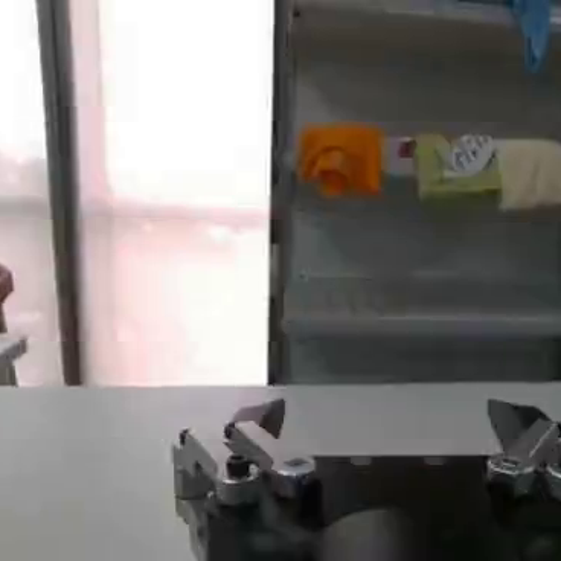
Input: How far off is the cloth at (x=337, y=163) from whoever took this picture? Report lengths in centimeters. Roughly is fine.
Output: Approximately 105 centimeters.
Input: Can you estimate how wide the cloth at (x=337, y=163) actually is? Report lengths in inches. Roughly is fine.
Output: 7 inches or so.
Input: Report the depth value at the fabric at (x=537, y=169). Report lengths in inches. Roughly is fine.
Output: Its depth is about 45 inches.
